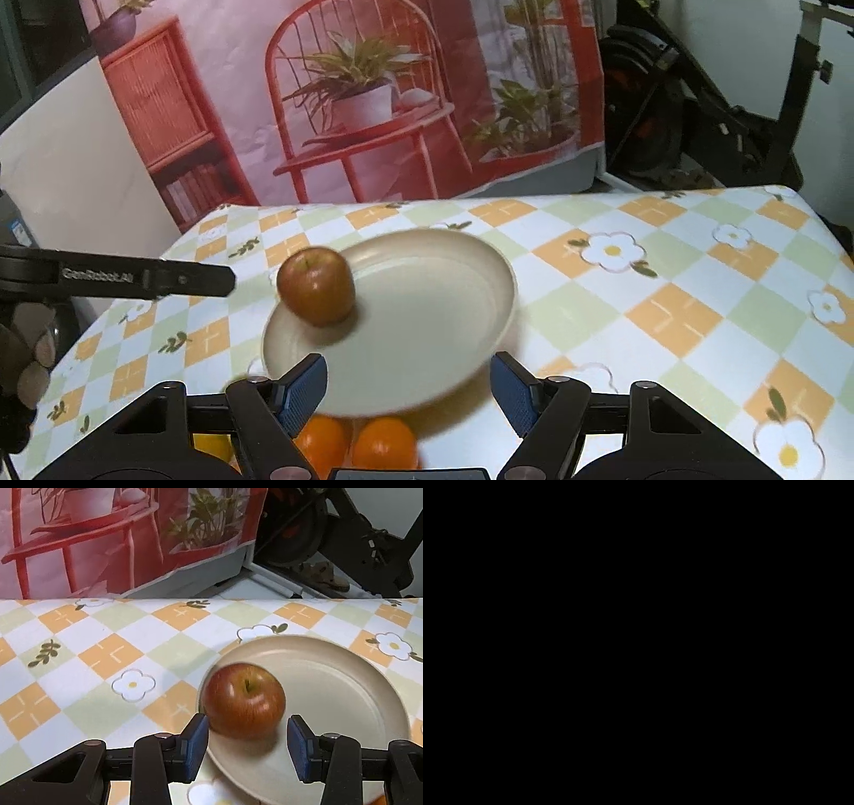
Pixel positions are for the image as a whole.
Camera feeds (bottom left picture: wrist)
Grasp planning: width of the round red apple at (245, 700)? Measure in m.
0.07m
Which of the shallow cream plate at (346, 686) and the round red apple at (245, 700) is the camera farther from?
The shallow cream plate
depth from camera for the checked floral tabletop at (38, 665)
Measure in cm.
30cm
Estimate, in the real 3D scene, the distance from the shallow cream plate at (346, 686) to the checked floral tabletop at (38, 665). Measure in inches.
13in
